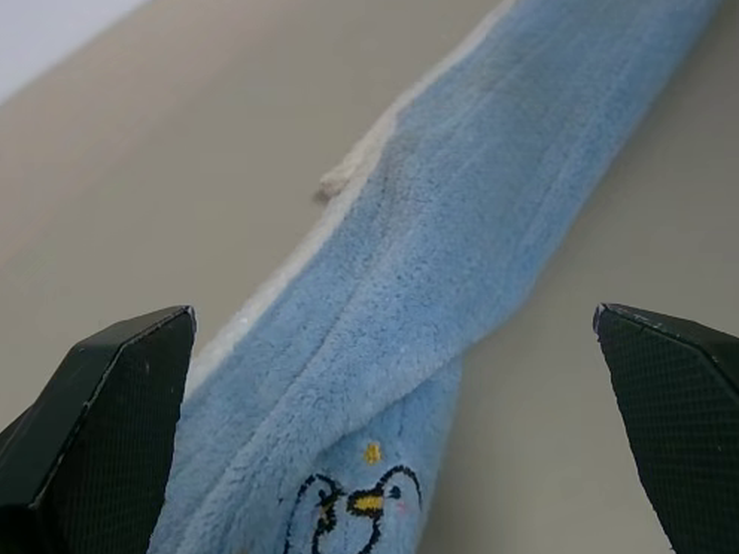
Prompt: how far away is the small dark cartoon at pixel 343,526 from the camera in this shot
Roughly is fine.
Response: 14 cm from the camera.

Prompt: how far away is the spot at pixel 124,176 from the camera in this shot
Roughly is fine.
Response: 30 cm from the camera.

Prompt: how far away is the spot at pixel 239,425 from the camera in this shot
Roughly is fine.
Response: 16 cm from the camera.

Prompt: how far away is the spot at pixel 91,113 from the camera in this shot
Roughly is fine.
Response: 37 cm from the camera.

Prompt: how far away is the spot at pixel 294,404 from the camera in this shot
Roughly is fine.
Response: 16 cm from the camera.

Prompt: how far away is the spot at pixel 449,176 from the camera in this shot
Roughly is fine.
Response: 20 cm from the camera.

